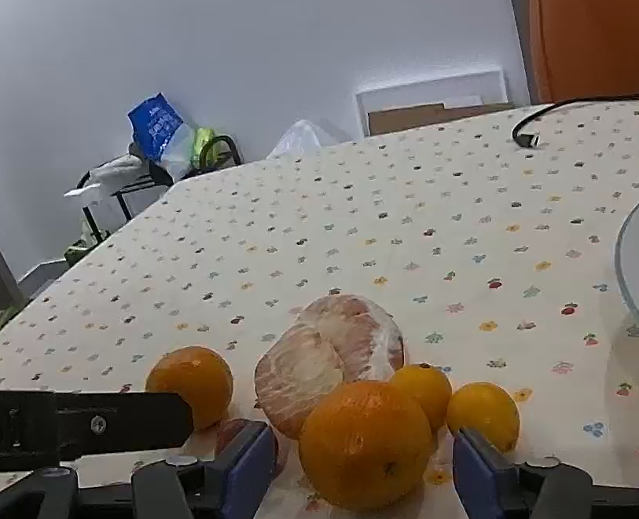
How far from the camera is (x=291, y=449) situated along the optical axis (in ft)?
0.723

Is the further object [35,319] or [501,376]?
[35,319]

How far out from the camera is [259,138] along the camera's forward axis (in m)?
1.962

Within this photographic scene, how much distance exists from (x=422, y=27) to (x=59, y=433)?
1674 mm

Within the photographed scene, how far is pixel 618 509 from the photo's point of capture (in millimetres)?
81

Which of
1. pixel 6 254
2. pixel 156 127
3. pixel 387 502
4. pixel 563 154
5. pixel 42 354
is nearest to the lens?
pixel 387 502

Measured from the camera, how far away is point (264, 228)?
0.437 m

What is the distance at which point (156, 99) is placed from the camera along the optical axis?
195.3 centimetres

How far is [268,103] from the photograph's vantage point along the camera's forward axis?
1885 mm

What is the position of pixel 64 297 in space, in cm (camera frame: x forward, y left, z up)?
(44.5, 20.7, -2.8)

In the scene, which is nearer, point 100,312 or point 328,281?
point 328,281

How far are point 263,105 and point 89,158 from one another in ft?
2.753

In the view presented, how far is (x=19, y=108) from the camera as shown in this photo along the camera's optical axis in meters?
2.266

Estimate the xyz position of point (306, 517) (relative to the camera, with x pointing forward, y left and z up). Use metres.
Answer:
(0.187, 0.005, -0.088)

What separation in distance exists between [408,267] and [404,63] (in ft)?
4.903

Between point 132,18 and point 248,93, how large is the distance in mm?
525

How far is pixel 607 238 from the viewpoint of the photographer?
283 millimetres

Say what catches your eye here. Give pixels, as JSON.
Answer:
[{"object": "small oranges", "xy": [482, 414]}]
